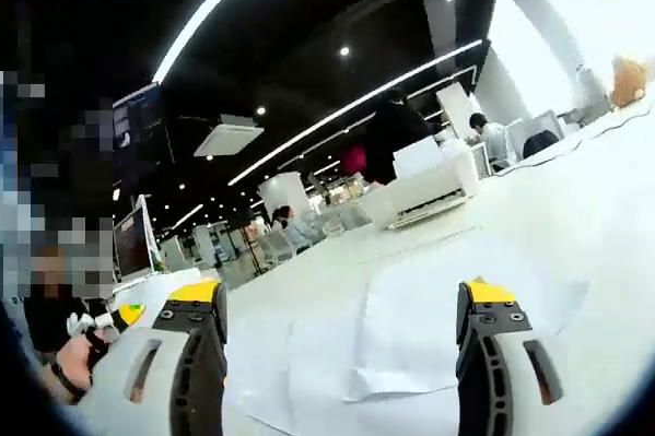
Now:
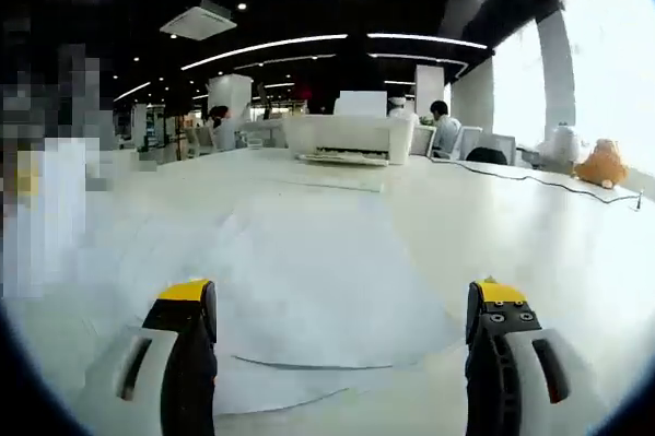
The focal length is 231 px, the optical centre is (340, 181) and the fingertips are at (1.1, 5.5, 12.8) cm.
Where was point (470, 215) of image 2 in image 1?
[555, 206]
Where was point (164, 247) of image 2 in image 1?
[324, 343]
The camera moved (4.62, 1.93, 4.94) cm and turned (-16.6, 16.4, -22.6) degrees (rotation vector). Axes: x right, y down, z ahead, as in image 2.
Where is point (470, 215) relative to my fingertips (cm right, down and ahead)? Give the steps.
Match in image 1: (555, 206)
Lens distortion: too large to triangulate
Estimated depth ≈ 30.3 cm
Right of the camera ≈ 19.4 cm
Down from the camera ≈ 5.1 cm
From the fingertips = (right, down, depth) - fingertips = (19.4, 5.1, 30.3) - (1.1, 5.5, 12.8) = (18.3, -0.4, 17.5) cm
Between the fingers? no
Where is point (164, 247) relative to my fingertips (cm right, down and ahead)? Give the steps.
Match in image 1: (324, 343)
Lens distortion: too large to triangulate
Estimated depth ≈ 18.3 cm
Right of the camera ≈ -18.6 cm
Down from the camera ≈ 7.0 cm
From the fingertips = (right, down, depth) - fingertips = (-18.6, 7.0, 18.3) - (1.1, 5.5, 12.8) = (-19.7, 1.5, 5.5) cm
Between the fingers? no
